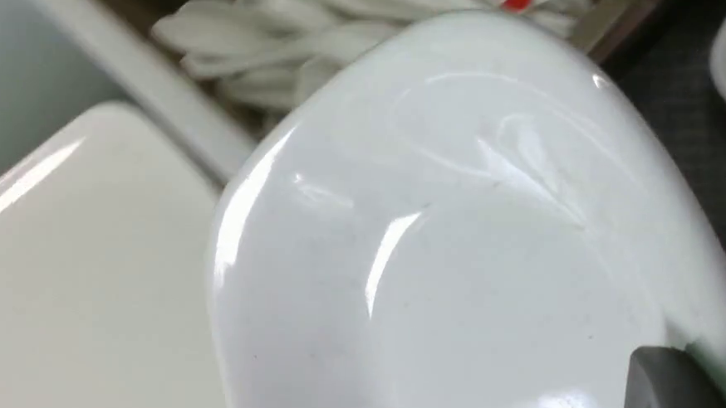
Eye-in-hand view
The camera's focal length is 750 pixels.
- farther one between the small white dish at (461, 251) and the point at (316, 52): the point at (316, 52)
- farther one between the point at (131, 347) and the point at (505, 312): the point at (131, 347)
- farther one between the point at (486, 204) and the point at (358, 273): the point at (358, 273)
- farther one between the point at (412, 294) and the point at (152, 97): the point at (152, 97)
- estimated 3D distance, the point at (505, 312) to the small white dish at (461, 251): 1.7 cm
